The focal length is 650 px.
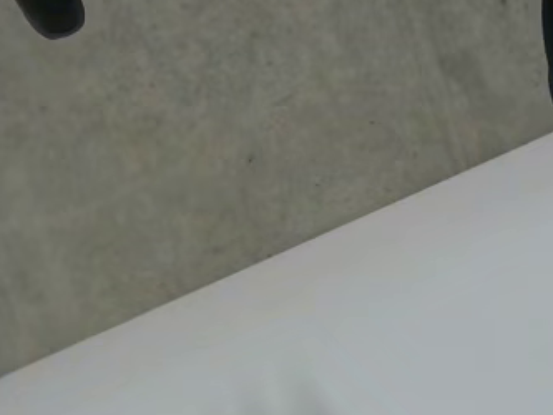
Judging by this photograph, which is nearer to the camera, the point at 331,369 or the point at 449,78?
the point at 331,369

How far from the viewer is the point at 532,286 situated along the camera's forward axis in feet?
1.341

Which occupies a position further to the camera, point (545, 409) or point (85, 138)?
point (85, 138)

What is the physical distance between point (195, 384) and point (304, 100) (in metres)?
0.309

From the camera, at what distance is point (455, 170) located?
2.253 feet

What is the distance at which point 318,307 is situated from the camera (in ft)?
1.656

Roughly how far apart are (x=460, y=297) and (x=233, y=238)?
11.33 inches

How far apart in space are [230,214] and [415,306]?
0.866 ft

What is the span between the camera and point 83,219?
639 mm

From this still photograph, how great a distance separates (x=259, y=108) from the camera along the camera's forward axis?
2.114 ft

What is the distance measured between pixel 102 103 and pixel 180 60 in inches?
3.29

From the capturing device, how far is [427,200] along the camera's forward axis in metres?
0.648

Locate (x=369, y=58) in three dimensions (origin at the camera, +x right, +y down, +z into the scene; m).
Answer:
(0.094, -0.151, 0.652)

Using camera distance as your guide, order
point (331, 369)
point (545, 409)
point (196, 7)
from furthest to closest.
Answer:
point (196, 7) > point (331, 369) > point (545, 409)

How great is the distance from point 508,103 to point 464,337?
1.254ft

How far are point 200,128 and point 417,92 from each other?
22.6cm

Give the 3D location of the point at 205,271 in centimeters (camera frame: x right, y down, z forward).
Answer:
(-7.1, 6.4, 66.5)

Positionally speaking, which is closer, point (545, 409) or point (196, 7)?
point (545, 409)

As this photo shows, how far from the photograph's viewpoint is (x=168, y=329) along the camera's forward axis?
58.6cm

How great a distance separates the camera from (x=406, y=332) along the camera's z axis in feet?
1.362

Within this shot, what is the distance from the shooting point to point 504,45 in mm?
671

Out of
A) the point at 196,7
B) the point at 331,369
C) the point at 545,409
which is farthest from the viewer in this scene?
the point at 196,7

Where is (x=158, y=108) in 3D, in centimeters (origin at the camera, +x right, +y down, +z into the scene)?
(-11.2, -9.5, 63.0)
